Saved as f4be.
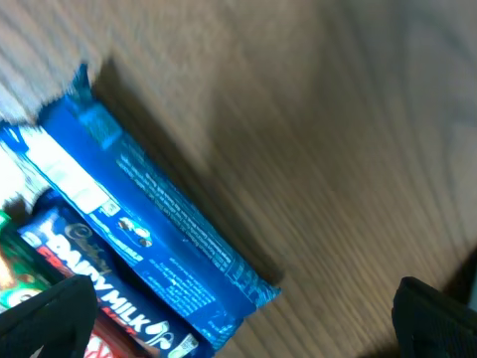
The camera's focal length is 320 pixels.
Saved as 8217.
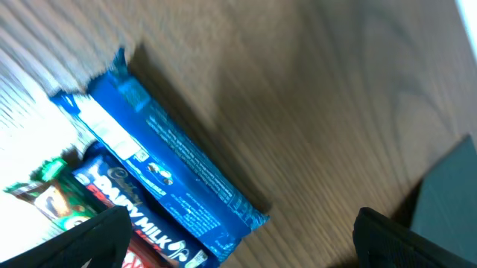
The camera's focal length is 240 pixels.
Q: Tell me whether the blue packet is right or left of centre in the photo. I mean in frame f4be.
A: left
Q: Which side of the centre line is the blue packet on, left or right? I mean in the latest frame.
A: left
